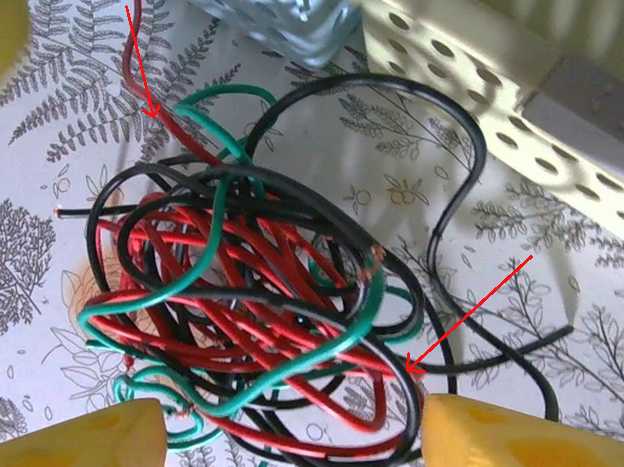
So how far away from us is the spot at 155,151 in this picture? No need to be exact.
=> around 20 centimetres
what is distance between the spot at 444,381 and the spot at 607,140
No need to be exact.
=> around 10 centimetres
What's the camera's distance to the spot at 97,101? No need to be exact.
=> around 20 centimetres
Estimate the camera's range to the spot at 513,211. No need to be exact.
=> around 18 centimetres
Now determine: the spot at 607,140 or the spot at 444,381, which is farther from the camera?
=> the spot at 444,381
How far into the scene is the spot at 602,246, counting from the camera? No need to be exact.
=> around 17 centimetres
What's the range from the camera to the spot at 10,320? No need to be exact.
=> around 20 centimetres
